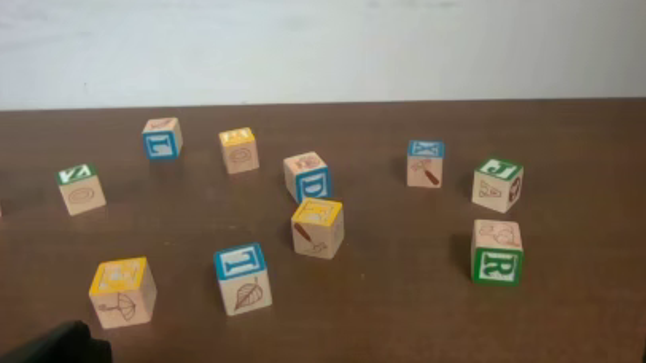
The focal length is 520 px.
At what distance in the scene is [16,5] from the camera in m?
0.60

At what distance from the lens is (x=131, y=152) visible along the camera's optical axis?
548mm

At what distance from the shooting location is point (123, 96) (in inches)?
25.43

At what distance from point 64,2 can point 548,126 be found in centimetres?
55.4

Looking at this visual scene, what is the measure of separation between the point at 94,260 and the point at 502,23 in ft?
1.50

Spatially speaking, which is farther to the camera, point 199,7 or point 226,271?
point 199,7

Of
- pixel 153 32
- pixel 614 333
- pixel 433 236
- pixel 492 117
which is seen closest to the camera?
pixel 614 333

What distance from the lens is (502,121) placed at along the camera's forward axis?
543mm

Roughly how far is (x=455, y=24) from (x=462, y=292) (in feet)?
1.08

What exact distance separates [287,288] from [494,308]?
137 mm

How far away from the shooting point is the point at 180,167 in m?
0.51

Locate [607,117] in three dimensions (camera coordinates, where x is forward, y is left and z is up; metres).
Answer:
(0.536, -0.306, 0.069)

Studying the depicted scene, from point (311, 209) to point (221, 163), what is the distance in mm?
166

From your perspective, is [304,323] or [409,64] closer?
[304,323]

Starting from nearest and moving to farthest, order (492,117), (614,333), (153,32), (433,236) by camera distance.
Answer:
(614,333)
(433,236)
(492,117)
(153,32)

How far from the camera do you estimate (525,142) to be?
503 mm

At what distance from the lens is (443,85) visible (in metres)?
0.59

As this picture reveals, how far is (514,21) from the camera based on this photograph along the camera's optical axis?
544 mm

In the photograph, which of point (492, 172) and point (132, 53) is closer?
point (492, 172)

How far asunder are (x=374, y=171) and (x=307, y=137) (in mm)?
99

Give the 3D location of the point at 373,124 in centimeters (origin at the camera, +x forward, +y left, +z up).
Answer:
(55.8, -5.5, 6.2)

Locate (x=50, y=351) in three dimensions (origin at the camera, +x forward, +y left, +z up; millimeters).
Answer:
(80, 41, -26)

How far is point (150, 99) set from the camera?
0.65m
